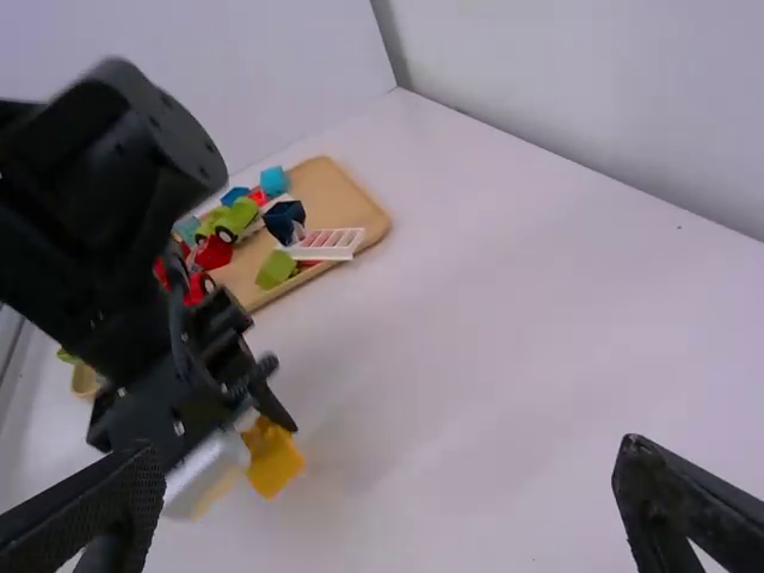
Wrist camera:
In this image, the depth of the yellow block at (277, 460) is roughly 28.4 centimetres.
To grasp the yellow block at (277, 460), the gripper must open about 4.2 centimetres.
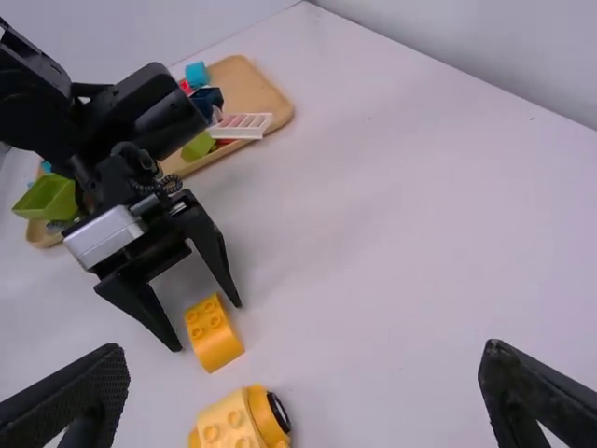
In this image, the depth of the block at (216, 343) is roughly 27.4 centimetres.
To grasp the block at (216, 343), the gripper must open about 3.3 centimetres.
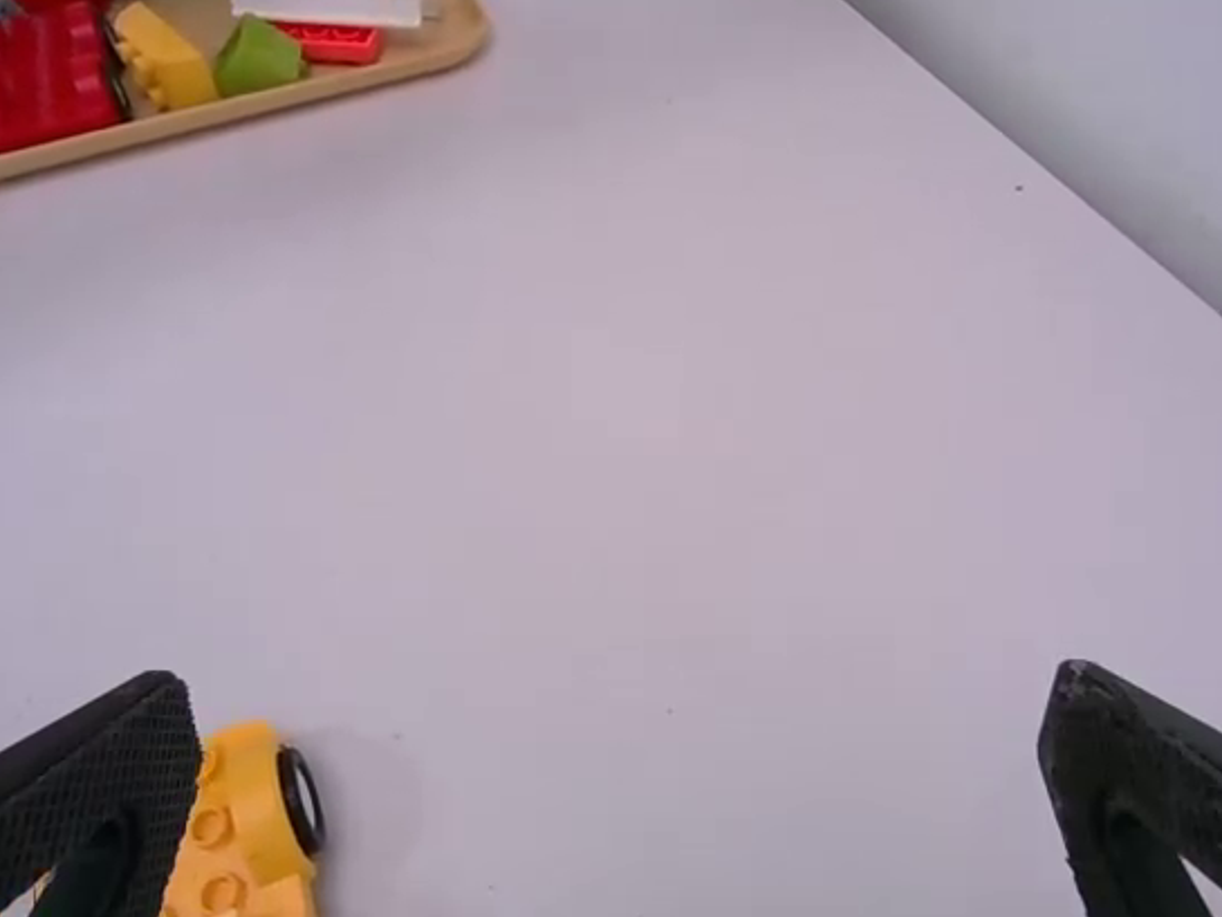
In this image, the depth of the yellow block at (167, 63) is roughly 39.7 centimetres.
